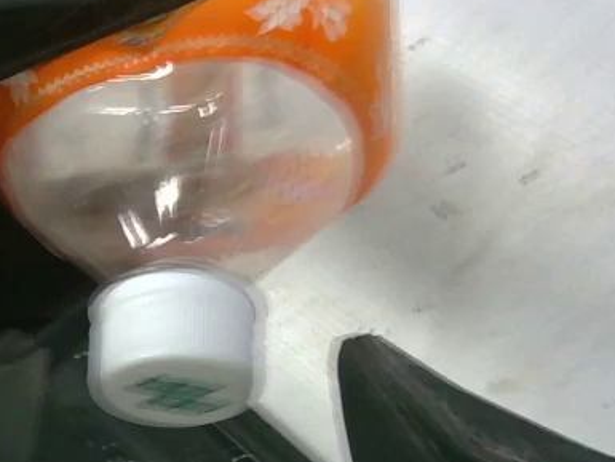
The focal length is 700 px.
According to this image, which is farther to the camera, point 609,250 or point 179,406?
point 609,250

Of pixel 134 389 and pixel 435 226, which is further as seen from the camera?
pixel 435 226

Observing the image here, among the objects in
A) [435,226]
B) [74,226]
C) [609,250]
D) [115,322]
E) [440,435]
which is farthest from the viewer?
[435,226]

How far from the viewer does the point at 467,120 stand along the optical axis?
0.39 metres

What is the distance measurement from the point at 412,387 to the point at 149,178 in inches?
2.56

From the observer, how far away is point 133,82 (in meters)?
0.13

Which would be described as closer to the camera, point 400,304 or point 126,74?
point 126,74

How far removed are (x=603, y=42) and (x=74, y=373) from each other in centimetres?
36.5

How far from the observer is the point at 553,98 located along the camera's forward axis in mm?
377

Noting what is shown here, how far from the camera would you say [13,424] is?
0.388ft

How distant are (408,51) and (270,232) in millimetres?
280

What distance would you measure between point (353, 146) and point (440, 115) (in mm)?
256

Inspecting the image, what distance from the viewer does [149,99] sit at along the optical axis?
0.14 metres

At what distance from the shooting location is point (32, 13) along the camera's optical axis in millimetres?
130

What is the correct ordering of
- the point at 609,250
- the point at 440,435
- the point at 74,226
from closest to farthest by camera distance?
the point at 440,435, the point at 74,226, the point at 609,250

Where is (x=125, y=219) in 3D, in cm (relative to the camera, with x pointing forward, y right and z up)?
(13.9, -3.7, 0.2)

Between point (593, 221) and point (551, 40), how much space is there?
95 mm

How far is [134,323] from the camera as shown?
0.12 meters

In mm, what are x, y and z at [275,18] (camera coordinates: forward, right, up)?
(140, -7, 42)

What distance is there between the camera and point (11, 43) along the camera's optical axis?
128 mm

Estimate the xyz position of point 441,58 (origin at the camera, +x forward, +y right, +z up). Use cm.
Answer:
(39.5, 7.1, 9.3)

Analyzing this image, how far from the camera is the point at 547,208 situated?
0.38 meters

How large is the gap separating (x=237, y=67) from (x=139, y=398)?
67 mm
